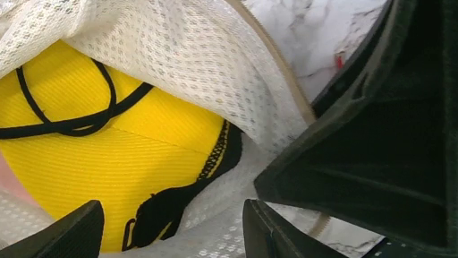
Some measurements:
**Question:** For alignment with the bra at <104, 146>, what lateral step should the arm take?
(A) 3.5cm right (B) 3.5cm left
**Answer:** B

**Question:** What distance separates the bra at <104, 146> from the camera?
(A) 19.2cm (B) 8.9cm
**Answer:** A

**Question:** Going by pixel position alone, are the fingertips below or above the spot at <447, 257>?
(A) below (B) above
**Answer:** B

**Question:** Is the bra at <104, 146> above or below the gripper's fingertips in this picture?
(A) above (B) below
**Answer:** A

